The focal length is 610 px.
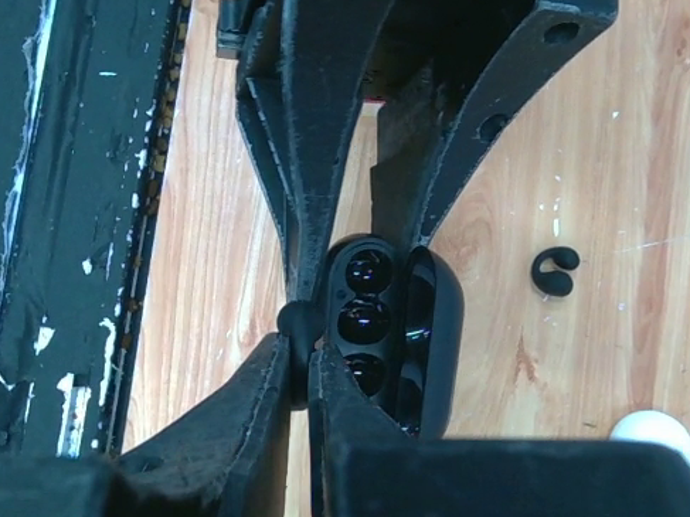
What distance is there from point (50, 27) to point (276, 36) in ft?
0.755

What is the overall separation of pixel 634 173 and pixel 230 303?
0.227m

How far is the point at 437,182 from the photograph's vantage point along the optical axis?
173 millimetres

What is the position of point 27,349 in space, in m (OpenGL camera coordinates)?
(-0.167, -0.048, -0.312)

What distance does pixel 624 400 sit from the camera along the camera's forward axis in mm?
320

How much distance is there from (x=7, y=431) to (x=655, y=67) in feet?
1.302

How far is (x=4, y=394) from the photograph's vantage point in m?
0.308

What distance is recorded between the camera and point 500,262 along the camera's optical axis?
0.325m

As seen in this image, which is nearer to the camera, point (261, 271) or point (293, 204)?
point (293, 204)

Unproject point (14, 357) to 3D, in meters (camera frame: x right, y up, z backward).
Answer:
(-0.173, -0.052, -0.311)

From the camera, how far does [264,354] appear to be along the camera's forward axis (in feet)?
0.434

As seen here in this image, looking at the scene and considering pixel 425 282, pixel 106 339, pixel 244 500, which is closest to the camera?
pixel 244 500

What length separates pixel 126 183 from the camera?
323 mm

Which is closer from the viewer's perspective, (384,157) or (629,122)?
(384,157)

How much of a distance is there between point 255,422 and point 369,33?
0.278ft

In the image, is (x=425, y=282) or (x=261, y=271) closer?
(x=425, y=282)

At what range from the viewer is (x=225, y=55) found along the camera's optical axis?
197 millimetres

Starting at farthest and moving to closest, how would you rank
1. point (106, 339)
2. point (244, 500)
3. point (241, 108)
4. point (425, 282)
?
point (106, 339) > point (241, 108) > point (425, 282) > point (244, 500)

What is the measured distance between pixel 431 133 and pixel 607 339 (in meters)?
0.205

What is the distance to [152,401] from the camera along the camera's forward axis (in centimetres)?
31.2

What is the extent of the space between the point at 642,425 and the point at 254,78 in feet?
0.825

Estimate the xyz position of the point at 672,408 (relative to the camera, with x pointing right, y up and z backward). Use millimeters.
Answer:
(172, -79, -321)

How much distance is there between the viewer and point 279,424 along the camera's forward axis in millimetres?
110
